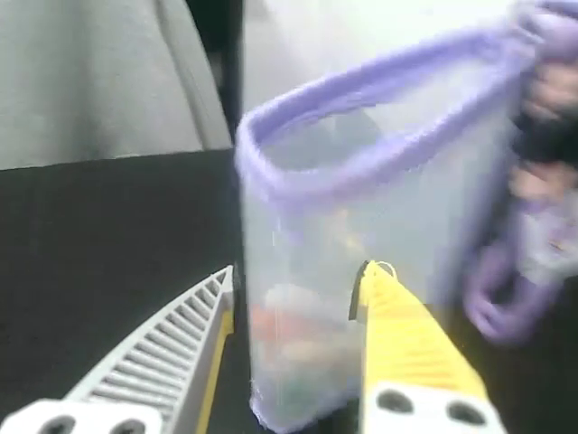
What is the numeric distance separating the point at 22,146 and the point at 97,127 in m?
0.087

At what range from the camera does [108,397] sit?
0.079 meters

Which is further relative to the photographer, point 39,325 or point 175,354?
point 39,325

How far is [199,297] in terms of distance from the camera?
11.6 centimetres

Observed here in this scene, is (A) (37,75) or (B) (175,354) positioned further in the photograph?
(A) (37,75)

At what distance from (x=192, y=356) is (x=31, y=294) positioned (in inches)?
11.76

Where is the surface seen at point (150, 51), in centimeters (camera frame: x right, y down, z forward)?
(-15.5, -19.2, 49.6)

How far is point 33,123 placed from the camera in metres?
0.482

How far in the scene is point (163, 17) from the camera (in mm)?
499

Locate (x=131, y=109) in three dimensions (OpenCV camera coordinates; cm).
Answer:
(-18.8, -12.9, 52.3)

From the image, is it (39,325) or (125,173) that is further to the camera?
(125,173)

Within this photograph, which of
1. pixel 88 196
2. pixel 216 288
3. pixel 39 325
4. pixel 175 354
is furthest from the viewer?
pixel 88 196

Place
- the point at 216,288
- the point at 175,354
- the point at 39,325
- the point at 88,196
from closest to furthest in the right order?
the point at 175,354, the point at 216,288, the point at 39,325, the point at 88,196

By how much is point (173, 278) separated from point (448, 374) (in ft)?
0.965

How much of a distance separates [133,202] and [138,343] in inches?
14.34

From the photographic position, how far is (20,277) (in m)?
0.343

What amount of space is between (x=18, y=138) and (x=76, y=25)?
149 millimetres

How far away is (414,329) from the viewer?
0.336 feet

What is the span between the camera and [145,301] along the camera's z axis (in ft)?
1.086

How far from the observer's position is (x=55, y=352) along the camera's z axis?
0.290 m

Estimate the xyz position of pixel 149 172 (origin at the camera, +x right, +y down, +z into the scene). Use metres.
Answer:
(-0.153, -0.046, 0.483)

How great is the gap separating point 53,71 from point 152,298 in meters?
0.301

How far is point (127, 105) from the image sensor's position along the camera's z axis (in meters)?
0.518
